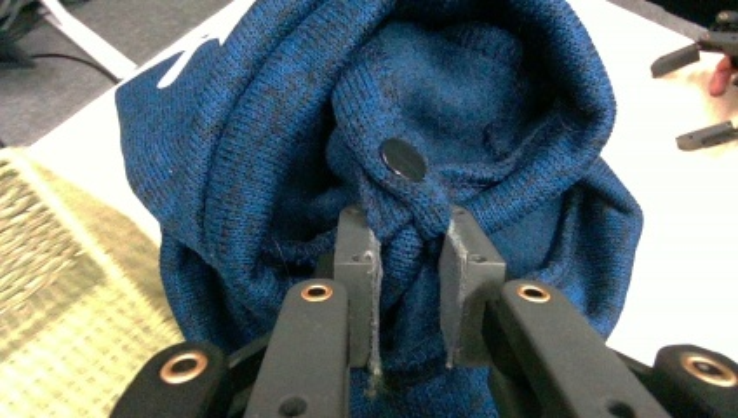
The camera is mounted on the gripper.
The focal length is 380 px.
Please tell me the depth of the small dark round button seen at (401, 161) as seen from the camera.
0.090 m.
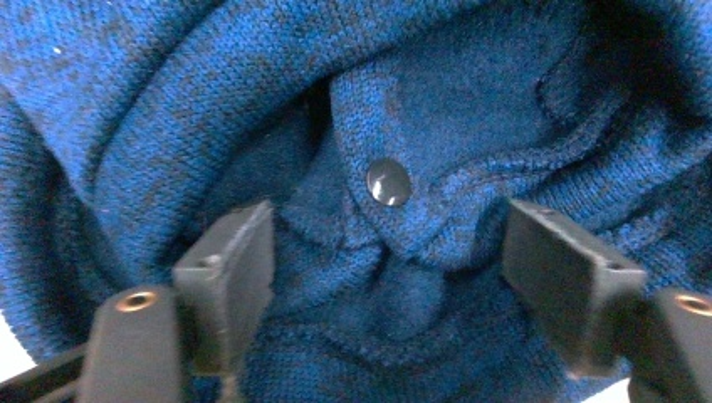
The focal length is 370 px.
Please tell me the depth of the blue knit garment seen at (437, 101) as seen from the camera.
0.098 m.
